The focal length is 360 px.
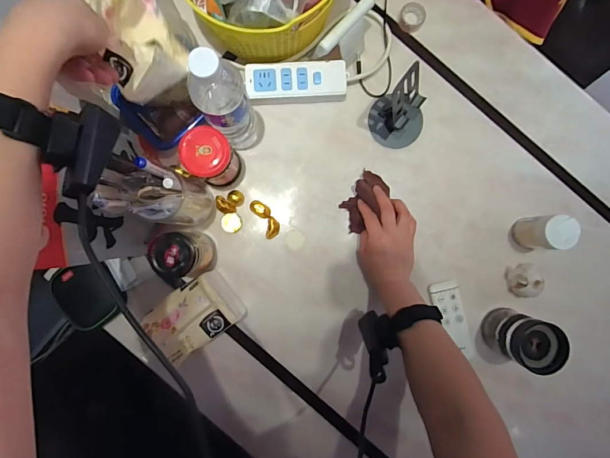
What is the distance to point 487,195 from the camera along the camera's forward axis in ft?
2.016

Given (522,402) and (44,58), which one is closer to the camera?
(44,58)

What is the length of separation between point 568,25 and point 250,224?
608mm

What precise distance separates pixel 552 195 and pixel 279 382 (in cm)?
56.8

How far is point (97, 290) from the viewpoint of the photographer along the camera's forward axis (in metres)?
0.564

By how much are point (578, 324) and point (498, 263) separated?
7.88 inches

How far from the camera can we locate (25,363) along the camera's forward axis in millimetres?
241

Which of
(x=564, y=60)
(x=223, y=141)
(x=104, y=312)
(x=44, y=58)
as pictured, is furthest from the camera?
(x=564, y=60)

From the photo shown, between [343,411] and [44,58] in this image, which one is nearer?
[44,58]

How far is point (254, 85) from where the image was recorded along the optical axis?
568 mm

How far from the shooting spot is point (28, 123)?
0.836 ft

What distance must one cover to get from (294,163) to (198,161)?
0.180 m

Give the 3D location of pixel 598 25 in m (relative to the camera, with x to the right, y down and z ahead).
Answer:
(0.448, -0.310, 0.555)

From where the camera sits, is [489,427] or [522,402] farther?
[522,402]

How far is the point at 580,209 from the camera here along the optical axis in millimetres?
656

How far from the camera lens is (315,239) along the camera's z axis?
0.601 metres

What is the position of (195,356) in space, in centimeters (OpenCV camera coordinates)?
(-17.6, 20.4, 58.1)

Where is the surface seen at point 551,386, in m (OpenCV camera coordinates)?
(0.442, 0.282, 0.651)

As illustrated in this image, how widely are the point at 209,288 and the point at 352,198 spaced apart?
0.266 metres

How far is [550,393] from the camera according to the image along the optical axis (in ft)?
2.119

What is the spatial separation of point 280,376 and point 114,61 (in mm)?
494

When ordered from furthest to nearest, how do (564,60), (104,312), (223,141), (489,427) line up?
(564,60)
(104,312)
(223,141)
(489,427)

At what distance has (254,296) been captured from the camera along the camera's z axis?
1.972 ft
